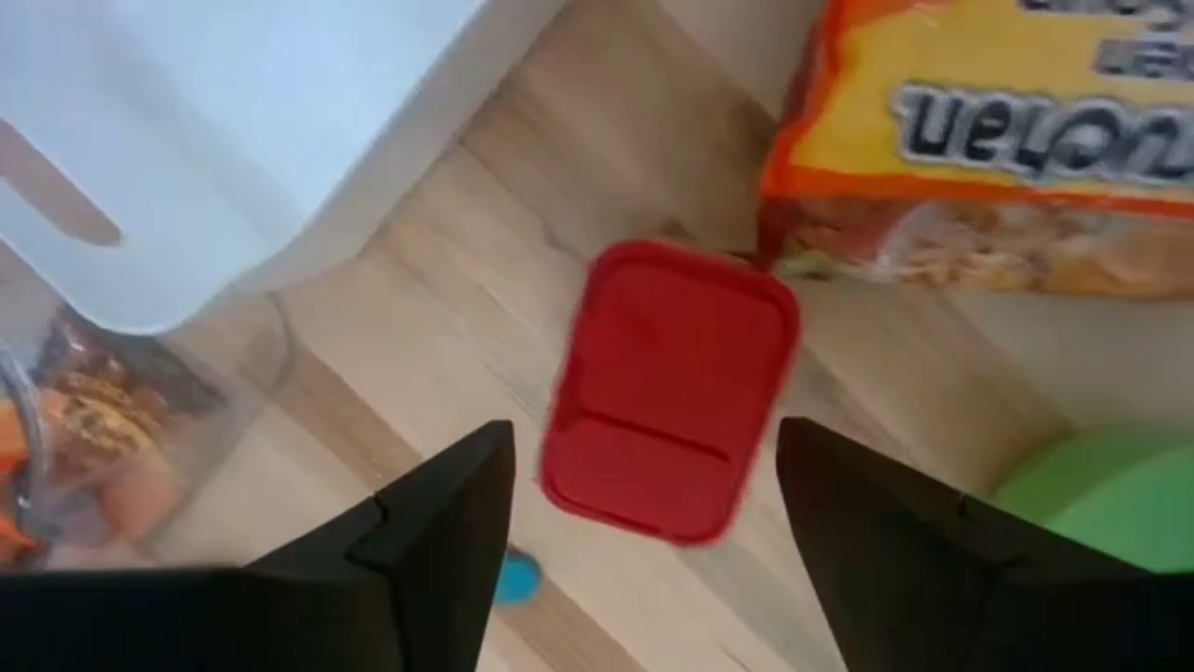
- Before I do anything, I need to know how wide the red flip lid is.
[A] 18.1 centimetres [B] 36.1 centimetres [C] 4.6 centimetres [D] 9.1 centimetres
- [C] 4.6 centimetres
- Could you estimate how far the red flip lid is from the camera?
[A] 20.6 centimetres [B] 12.9 centimetres
- [B] 12.9 centimetres
